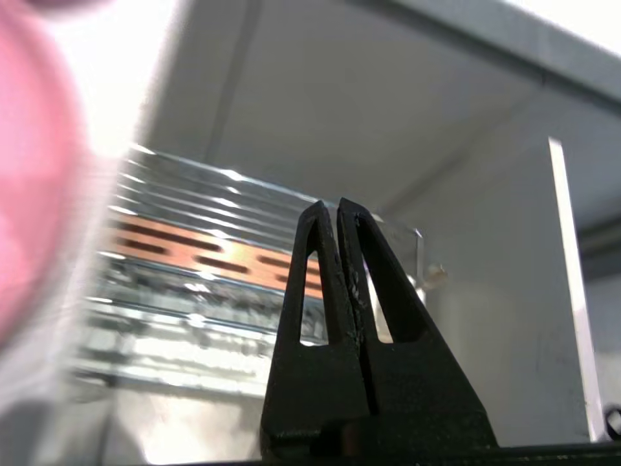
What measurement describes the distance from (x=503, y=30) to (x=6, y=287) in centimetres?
46.2

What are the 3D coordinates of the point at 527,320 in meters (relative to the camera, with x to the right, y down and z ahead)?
(0.185, 0.075, 0.357)

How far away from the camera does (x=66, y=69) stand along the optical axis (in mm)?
216

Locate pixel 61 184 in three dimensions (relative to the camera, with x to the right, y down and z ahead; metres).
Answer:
(-0.120, -0.023, 0.196)

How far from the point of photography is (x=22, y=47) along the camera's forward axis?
8.19 inches

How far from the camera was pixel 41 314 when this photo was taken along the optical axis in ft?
0.585

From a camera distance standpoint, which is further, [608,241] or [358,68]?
[608,241]

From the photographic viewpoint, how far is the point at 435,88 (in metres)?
0.513

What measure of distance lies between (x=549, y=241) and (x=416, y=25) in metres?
0.253

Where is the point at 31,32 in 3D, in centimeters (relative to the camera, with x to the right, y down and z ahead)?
(-14.4, -10.4, 21.2)

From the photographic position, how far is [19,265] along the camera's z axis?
0.177 m

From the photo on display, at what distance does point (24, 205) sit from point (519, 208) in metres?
0.392

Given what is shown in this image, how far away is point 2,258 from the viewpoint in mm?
175

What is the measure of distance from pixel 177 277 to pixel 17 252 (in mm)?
285

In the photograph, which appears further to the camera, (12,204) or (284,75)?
(284,75)

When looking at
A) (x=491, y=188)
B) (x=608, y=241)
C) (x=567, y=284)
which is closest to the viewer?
(x=567, y=284)

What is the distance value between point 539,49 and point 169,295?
0.487 meters

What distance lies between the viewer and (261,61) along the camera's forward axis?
0.487 metres

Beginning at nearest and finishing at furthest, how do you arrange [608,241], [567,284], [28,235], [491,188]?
[28,235] < [567,284] < [491,188] < [608,241]

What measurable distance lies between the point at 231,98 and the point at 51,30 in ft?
1.097

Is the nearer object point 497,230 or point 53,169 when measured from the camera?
point 53,169

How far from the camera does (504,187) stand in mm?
432

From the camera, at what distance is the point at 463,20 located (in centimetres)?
40.9
